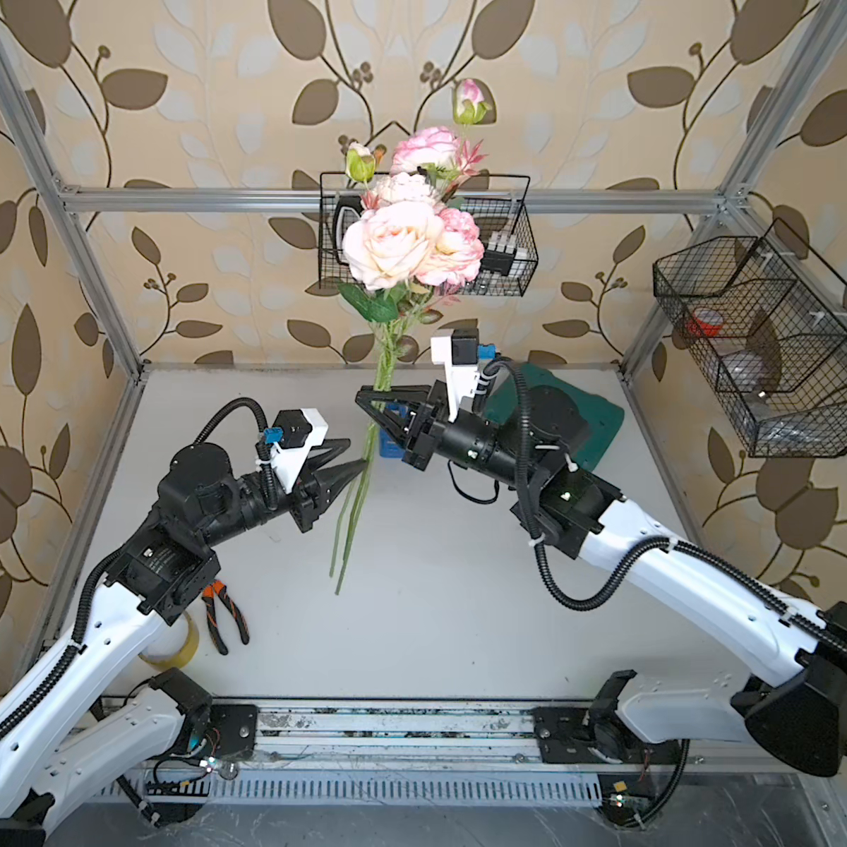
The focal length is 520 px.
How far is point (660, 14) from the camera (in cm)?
74.0
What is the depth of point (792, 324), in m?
0.768
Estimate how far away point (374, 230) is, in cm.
43.5
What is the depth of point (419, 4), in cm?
73.1
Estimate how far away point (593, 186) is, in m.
0.923
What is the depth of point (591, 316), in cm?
114.8
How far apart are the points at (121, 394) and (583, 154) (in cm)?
107.9
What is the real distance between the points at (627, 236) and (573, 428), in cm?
72.3
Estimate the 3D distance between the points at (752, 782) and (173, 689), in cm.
83.9
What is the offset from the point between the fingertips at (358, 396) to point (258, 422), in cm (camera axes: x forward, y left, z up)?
-6.0, 10.2, -2.9
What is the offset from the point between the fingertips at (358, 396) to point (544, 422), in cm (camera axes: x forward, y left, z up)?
-11.0, -16.9, -2.9
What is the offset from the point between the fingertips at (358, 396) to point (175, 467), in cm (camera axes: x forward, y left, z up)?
-9.7, 17.4, -7.2
